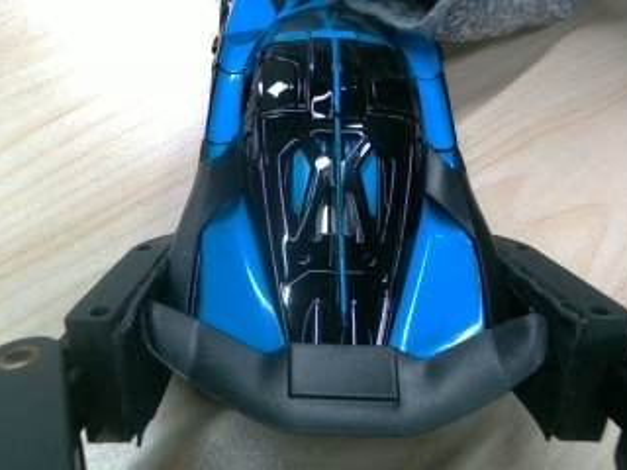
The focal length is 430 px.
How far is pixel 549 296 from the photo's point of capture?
0.070 meters

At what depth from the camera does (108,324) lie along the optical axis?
0.198 feet

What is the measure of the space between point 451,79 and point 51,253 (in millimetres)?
141

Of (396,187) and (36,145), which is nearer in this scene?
(396,187)

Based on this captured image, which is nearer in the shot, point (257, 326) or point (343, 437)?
point (257, 326)

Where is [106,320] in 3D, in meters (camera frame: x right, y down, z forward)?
(-0.030, 0.013, 0.060)

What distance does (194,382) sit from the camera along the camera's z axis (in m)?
0.062

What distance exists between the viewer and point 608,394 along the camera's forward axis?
64 millimetres

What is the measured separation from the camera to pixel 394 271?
0.238 feet

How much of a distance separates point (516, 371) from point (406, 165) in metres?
0.038

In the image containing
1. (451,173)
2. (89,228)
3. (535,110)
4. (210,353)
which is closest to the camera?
(210,353)

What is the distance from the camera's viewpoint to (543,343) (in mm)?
66

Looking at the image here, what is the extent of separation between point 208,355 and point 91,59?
13.6cm

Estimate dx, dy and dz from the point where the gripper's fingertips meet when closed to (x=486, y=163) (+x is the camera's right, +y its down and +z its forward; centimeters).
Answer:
(5.1, -3.0, 2.1)

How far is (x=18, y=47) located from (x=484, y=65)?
0.566 ft

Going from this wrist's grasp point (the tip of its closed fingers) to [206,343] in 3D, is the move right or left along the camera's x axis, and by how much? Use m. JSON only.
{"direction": "left", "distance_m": 0.018}

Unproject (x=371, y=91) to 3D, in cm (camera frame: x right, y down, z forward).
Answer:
(1.1, -2.8, 8.3)

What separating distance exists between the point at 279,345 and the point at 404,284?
2.3cm

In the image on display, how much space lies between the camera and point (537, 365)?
0.064 m

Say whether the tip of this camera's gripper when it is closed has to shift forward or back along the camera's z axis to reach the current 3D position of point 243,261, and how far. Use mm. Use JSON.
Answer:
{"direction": "back", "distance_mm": 41}

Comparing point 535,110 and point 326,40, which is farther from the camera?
point 535,110

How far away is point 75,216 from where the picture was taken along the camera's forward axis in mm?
117

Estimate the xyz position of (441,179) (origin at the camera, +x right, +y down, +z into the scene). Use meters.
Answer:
(0.024, -0.011, 0.083)

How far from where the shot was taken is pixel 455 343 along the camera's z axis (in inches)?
2.71

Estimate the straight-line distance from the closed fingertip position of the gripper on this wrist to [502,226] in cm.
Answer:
5.3

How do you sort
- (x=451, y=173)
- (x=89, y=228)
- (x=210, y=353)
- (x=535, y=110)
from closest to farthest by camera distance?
1. (x=210, y=353)
2. (x=451, y=173)
3. (x=89, y=228)
4. (x=535, y=110)

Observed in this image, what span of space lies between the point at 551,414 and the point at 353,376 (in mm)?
34
